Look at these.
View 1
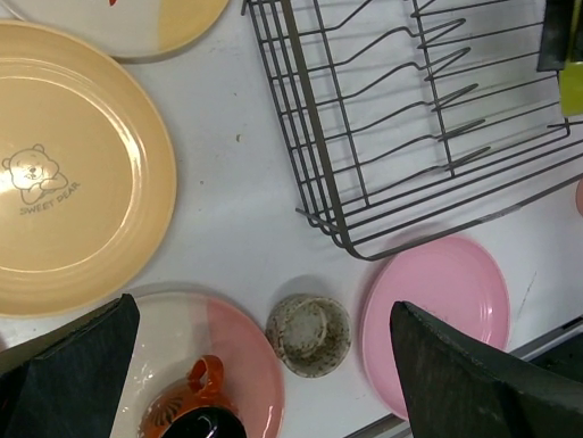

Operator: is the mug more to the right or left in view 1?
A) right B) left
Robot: B
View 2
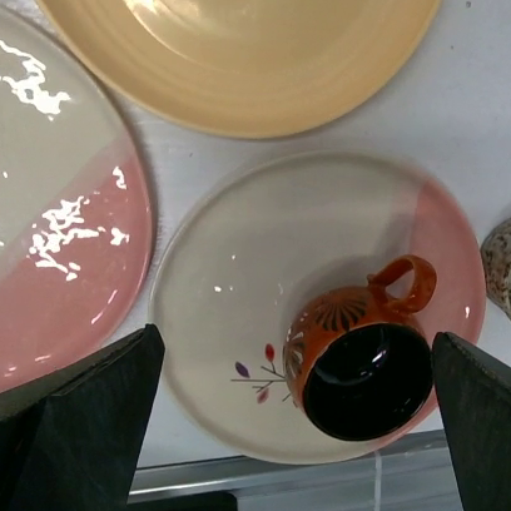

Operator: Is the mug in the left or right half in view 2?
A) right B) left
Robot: A
